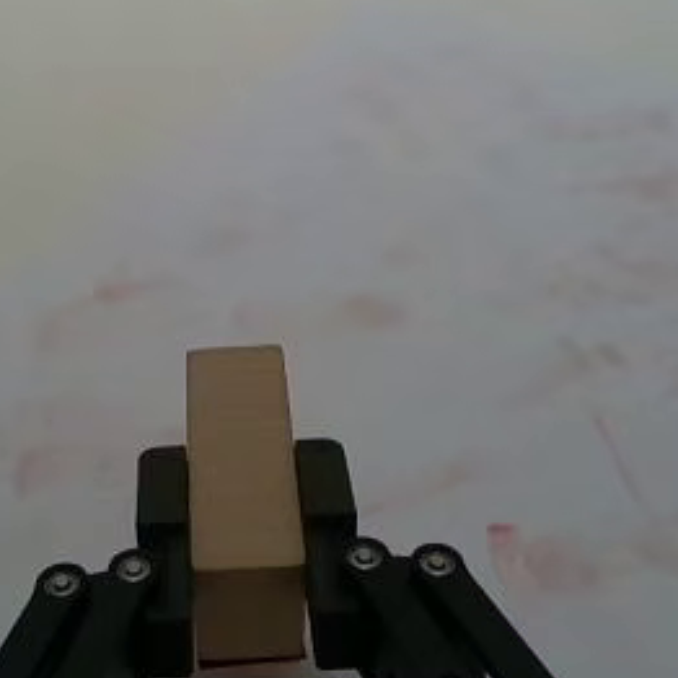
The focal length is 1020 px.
<question>More than 0.04 m wide: is that true of the light-tan wooden stamp near x=241, y=472? Write 1 for yes and 0 for no.</question>
<answer>0</answer>
<question>How long does the light-tan wooden stamp near x=241, y=472 measure from end to end?</question>
<answer>0.053 m</answer>
<question>Depth of the light-tan wooden stamp near x=241, y=472 from the viewer?</question>
<answer>0.168 m</answer>
